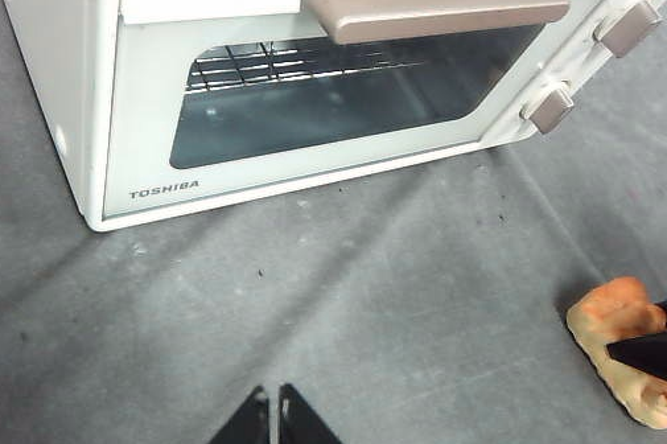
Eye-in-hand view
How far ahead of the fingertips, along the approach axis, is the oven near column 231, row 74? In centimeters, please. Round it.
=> 34 cm
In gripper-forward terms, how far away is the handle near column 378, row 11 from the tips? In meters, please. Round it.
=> 0.14 m
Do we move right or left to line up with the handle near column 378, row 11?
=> right
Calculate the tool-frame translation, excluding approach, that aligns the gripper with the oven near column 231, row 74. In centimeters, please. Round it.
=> left by 3 cm, up by 4 cm
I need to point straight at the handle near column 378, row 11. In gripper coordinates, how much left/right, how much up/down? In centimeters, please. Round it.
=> right by 4 cm, up by 8 cm
